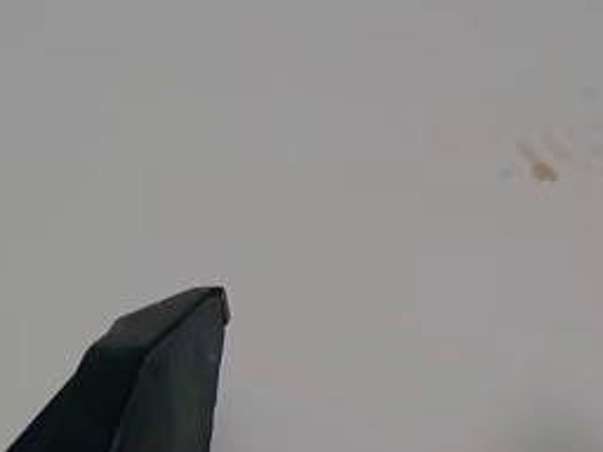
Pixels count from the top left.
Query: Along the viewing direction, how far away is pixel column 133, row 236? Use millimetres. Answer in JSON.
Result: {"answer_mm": 221}
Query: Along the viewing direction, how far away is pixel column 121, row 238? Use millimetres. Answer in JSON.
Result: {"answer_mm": 220}
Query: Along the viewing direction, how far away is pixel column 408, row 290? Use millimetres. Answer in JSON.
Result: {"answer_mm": 214}
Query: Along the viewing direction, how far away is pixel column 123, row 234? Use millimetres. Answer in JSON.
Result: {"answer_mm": 221}
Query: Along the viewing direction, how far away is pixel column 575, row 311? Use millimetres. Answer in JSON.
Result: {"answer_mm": 211}
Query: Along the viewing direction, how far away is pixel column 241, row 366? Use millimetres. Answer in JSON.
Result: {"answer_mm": 199}
